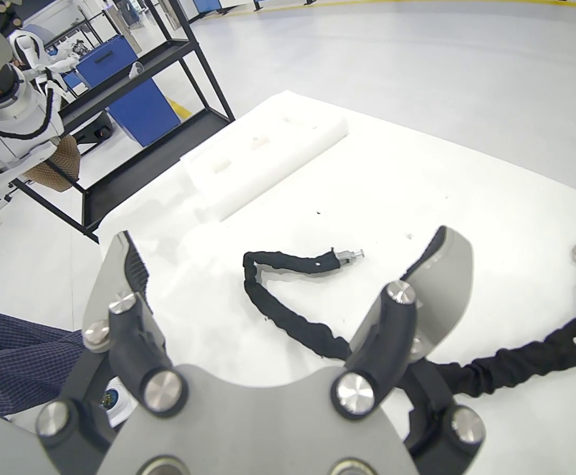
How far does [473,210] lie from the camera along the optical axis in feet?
1.103

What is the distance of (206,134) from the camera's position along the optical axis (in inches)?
42.10

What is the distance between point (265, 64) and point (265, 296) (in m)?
2.600

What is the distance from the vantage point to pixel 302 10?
294.3 cm

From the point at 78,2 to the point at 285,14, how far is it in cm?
324.1

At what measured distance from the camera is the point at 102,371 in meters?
0.072

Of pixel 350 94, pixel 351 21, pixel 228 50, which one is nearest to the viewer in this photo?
pixel 350 94

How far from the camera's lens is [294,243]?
385mm

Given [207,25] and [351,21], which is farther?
[207,25]

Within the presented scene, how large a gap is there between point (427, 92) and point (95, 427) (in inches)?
70.96

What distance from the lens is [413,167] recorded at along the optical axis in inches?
15.76

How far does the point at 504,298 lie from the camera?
275mm

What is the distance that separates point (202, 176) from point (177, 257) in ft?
0.540

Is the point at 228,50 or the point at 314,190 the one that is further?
the point at 228,50

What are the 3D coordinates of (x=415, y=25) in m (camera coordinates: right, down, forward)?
(1.028, -1.686, 1.895)

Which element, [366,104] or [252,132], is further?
[366,104]

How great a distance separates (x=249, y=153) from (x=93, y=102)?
73.7 centimetres

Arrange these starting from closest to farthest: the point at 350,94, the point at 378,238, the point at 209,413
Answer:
1. the point at 209,413
2. the point at 378,238
3. the point at 350,94

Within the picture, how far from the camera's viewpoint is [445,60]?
1519mm

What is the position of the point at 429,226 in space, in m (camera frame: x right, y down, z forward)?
(0.183, -0.013, 0.342)

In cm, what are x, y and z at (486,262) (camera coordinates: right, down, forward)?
(22.5, 2.9, 29.9)

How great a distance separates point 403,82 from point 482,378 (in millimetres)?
1751

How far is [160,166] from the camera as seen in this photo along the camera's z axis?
39.77 inches
